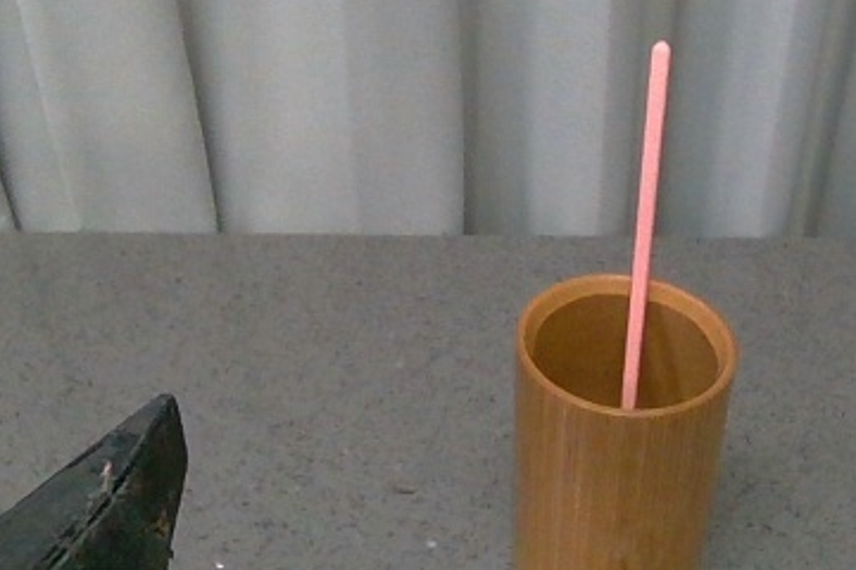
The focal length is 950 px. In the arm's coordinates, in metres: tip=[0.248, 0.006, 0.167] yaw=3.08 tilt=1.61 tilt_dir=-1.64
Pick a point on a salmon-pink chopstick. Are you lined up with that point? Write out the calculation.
Salmon-pink chopstick: pixel (645, 195)
Where the gripper would land if lowered straight down: below the picture
Offset right in the picture ≈ 0.056 m
Offset up in the picture ≈ 0.261 m
Picture right, in the arm's axes = (cos(yaw), sin(yaw)) = (cos(3.08), sin(3.08)) = (-0.998, 0.062)
Picture up, in the arm's axes = (-sin(yaw), cos(yaw)) = (-0.062, -0.998)
Move = offset right × picture right + offset up × picture up = 0.056 × (-0.998, 0.062) + 0.261 × (-0.062, -0.998) = (-0.072, -0.257) m
Target = tip + move = (0.248, 0.006) + (-0.072, -0.257) = (0.176, -0.251) m
Length of the move = √((-0.072)² + (-0.257)²) = 0.267 m
Lined up (within 0.02 m)? 0.267 ≥ 0.02, so no
